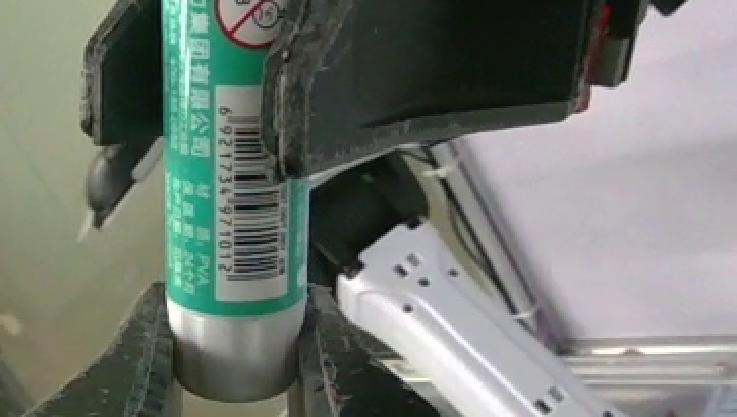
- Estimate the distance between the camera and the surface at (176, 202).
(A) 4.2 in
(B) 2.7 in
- A
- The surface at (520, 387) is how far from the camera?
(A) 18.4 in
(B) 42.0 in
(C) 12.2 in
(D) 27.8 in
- A
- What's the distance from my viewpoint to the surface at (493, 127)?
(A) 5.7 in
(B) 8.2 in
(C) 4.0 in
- A
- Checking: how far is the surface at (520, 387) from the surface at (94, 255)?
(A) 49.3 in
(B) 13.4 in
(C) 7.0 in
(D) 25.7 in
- A
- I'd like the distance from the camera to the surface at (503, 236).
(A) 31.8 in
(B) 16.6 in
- A
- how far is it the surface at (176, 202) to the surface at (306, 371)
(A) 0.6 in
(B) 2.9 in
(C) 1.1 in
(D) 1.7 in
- C
